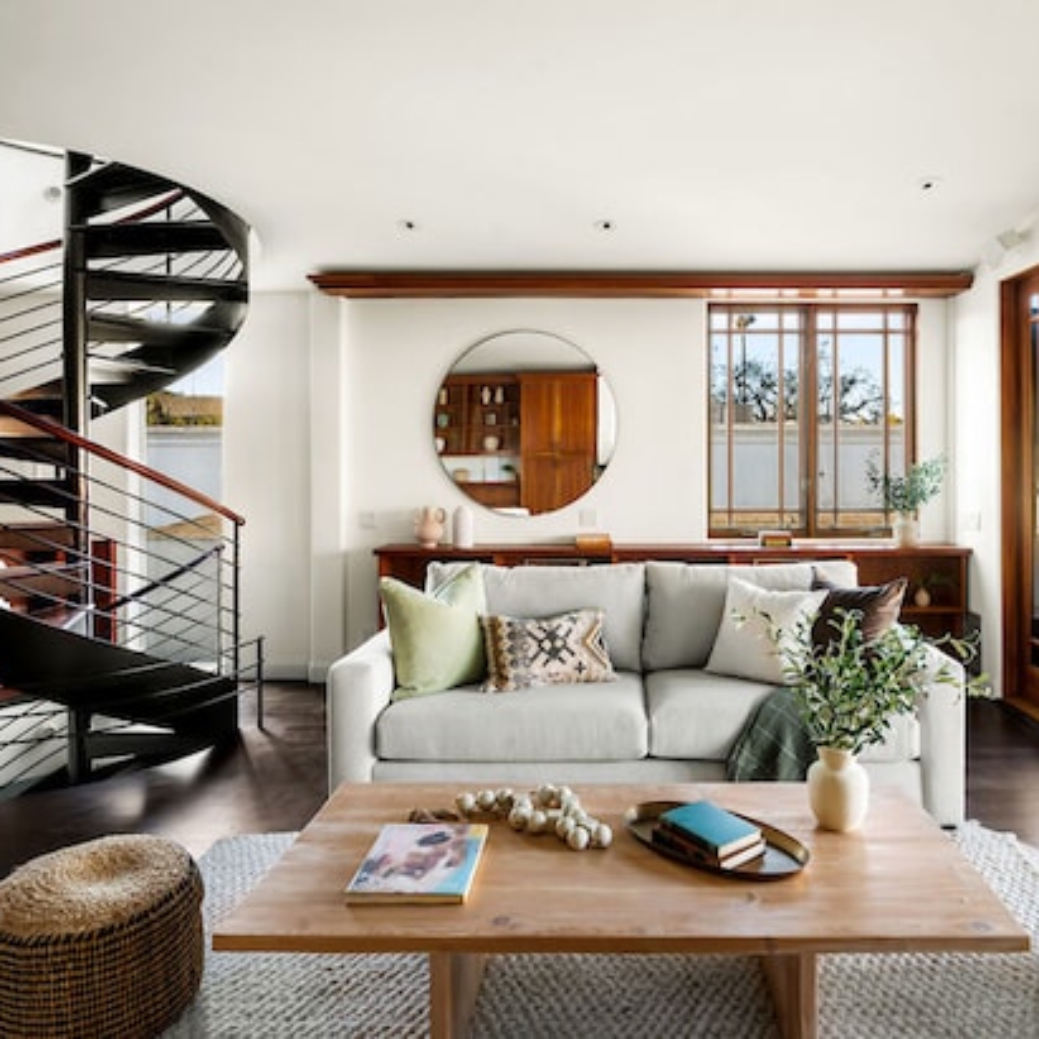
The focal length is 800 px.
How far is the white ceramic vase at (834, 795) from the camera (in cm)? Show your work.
Opposite edges: (839, 748), (839, 834)
True size ≈ 19.8 cm
Size in the image = 834 - 748 = 86 px
Distance from the camera = focal length × true size / size in the image = 800 × 19.8 / 86 = 184.2 cm
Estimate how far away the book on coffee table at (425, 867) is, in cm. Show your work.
Opposite edges: (347, 899), (487, 826)
True size ≈ 32.1 cm
Size in the image = √((487 - 347)² + (899 - 826)²) = 158 px
Distance from the camera = focal length × true size / size in the image = 800 × 32.1 / 158 = 162.5 cm
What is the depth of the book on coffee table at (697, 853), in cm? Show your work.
Opposite edges: (657, 839), (766, 842)
True size ≈ 22.7 cm
Size in the image = √((766 - 657)² + (842 - 839)²) = 109 px
Distance from the camera = focal length × true size / size in the image = 800 × 22.7 / 109 = 166.6 cm
